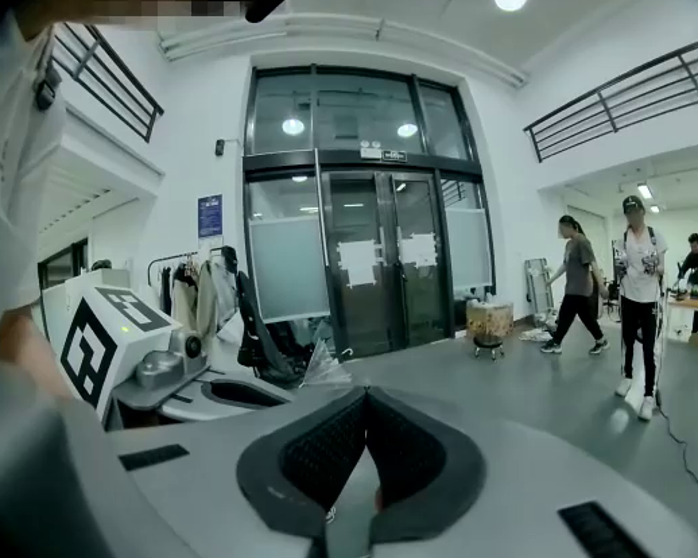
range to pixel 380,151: 2.5 metres.
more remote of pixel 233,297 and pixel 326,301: Pixel 326,301.
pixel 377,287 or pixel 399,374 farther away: Pixel 377,287.
